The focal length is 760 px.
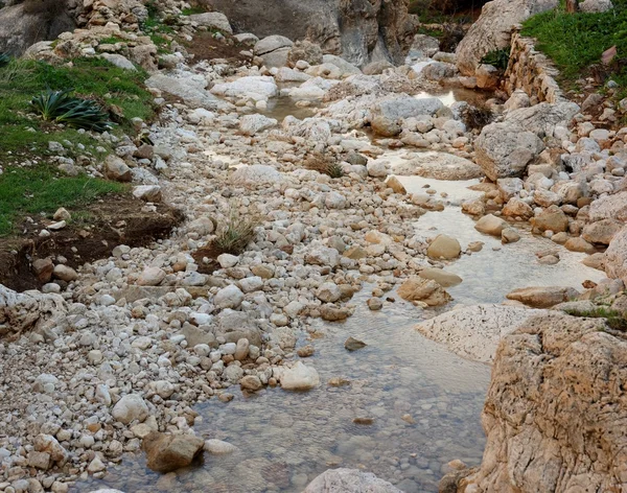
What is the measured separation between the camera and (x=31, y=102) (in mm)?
11164

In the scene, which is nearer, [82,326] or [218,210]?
[82,326]

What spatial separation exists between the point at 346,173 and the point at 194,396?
21.6 feet

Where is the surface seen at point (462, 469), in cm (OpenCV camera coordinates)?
(101, 151, 517)

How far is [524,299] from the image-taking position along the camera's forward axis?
786cm

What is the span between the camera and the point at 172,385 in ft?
19.9

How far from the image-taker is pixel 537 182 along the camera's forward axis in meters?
11.2

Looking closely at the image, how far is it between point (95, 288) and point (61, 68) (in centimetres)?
787

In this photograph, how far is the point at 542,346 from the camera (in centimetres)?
392

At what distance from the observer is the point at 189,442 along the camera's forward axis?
5.33 metres

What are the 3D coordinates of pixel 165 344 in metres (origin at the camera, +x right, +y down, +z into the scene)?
(-1.27, 0.84, 6.56)

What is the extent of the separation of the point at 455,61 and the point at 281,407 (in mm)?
18219

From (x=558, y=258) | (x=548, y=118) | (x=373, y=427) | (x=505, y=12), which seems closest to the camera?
(x=373, y=427)

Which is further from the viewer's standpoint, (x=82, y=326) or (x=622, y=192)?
(x=622, y=192)

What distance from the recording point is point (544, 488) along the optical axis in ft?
12.0

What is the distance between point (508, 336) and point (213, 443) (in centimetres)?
245

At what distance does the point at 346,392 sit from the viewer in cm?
628

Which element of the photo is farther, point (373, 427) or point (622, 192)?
point (622, 192)

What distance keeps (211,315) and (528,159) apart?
663 cm

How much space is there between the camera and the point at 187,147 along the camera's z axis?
12.8 m

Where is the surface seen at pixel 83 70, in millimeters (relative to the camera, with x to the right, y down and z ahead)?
(-4330, -3309, 14305)

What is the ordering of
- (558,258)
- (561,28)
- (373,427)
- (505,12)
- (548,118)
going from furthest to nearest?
(505,12) > (561,28) > (548,118) > (558,258) > (373,427)

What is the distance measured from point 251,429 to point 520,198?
21.3 ft
